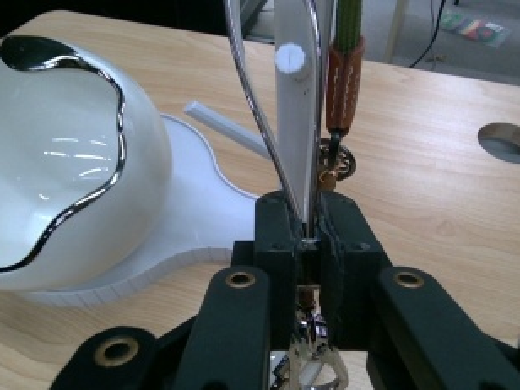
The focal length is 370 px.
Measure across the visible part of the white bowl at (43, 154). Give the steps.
Actual size ≈ 12.2 cm
Edge pixels: (43, 39), (43, 289)
Size in pixels = 289 - 39 = 250 px
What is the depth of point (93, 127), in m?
0.23
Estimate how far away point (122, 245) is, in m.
0.19
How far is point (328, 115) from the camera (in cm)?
14.8
